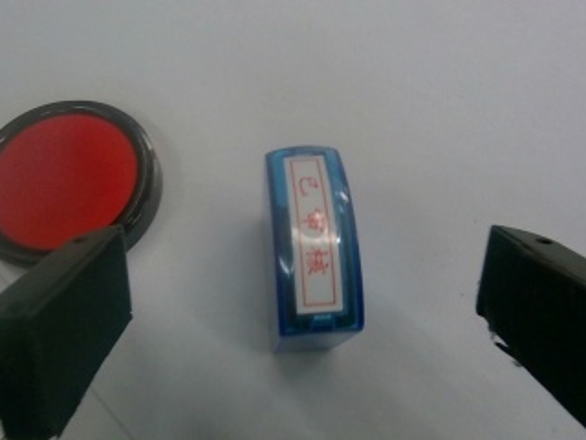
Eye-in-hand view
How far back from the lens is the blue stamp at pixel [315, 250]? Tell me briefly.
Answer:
The estimated depth of the blue stamp at pixel [315, 250] from the camera is 3.5 in.
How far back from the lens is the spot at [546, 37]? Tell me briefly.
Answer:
The estimated depth of the spot at [546, 37] from the camera is 7.6 in.
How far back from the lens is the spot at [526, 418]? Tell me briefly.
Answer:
The estimated depth of the spot at [526, 418] from the camera is 5.3 in.
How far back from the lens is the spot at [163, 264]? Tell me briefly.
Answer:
The estimated depth of the spot at [163, 264] from the camera is 5.7 in.
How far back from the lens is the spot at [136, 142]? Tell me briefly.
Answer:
The estimated depth of the spot at [136, 142] from the camera is 5.8 in.
